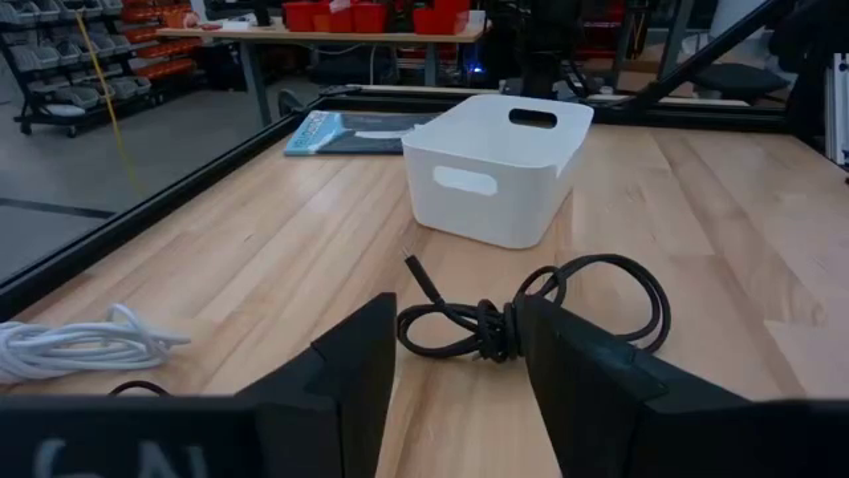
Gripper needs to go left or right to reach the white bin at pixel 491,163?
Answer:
right
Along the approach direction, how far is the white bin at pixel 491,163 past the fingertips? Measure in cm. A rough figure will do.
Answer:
26
